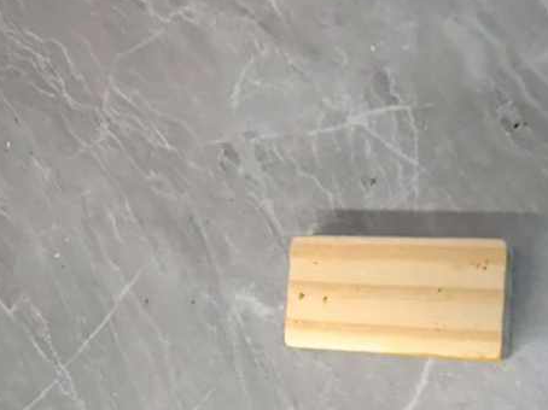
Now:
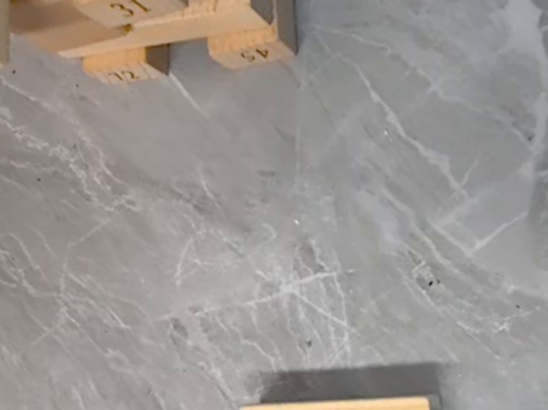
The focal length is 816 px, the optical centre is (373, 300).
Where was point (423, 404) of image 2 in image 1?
[499, 248]
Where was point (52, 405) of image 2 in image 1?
[83, 227]
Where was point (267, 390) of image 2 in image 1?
[322, 226]
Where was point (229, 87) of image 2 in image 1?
out of view
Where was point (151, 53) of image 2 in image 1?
out of view
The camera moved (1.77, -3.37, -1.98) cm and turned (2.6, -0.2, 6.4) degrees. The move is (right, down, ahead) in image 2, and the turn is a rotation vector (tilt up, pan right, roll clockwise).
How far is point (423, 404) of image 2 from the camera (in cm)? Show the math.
In image 1: (499, 248)
Lens distortion: small, but non-square pixels can throw off triangulation
Depth ≈ 22.7 cm
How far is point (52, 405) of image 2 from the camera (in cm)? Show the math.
In image 1: (83, 227)
Lens distortion: small, but non-square pixels can throw off triangulation
Depth ≈ 28.3 cm
